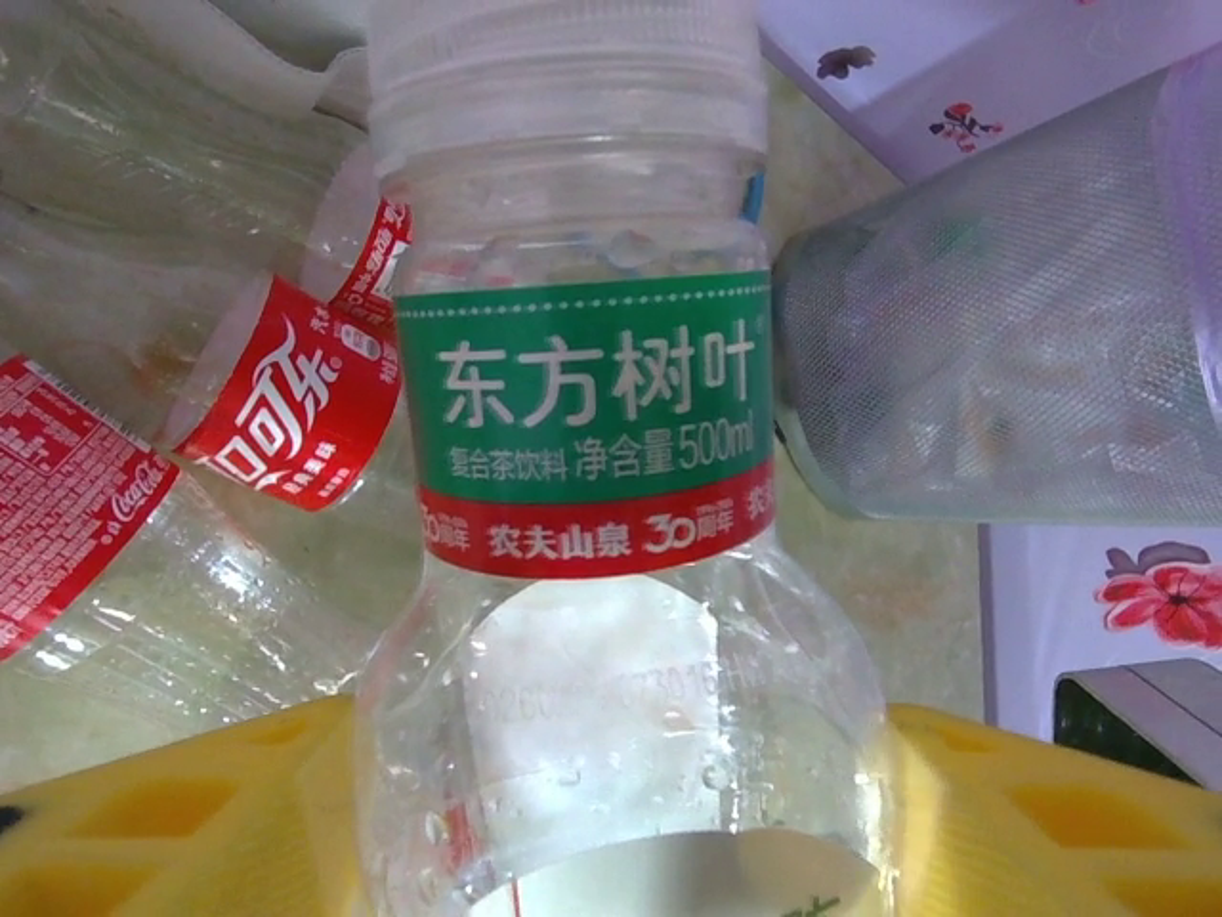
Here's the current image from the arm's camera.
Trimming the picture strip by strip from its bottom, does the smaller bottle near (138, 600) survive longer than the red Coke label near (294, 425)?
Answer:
No.
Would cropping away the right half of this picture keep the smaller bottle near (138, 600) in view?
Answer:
Yes.
